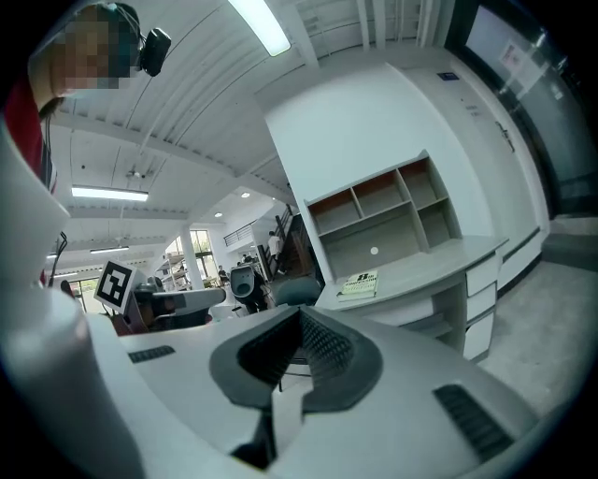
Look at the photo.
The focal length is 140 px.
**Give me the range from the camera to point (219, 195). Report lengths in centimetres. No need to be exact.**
~277 cm.

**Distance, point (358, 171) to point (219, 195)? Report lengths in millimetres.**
~2894 mm.

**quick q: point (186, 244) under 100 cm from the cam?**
No.

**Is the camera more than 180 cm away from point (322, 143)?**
No.

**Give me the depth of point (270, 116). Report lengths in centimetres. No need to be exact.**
~115 cm.

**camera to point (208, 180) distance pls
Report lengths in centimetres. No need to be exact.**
~247 cm.

